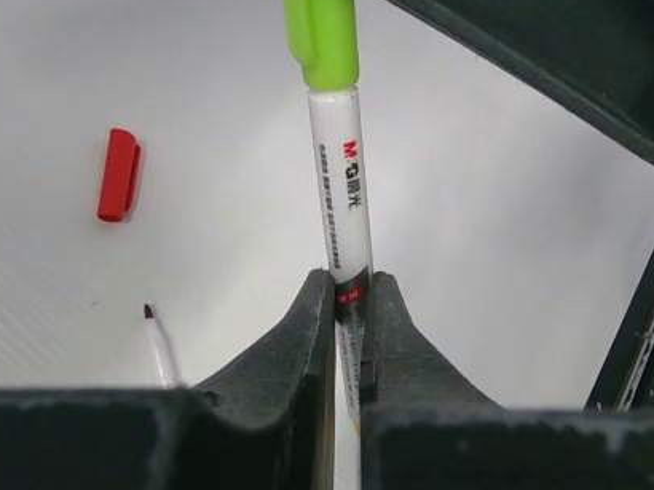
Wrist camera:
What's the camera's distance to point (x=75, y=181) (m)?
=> Maybe 0.283m.
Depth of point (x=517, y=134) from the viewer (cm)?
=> Its depth is about 39.9cm.
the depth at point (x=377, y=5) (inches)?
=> 15.2in or so.
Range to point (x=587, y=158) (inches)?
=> About 16.5in from the camera.
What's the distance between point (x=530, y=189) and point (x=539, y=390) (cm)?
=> It comes to 12.6cm.
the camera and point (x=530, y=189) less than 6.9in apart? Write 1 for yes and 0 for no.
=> 0
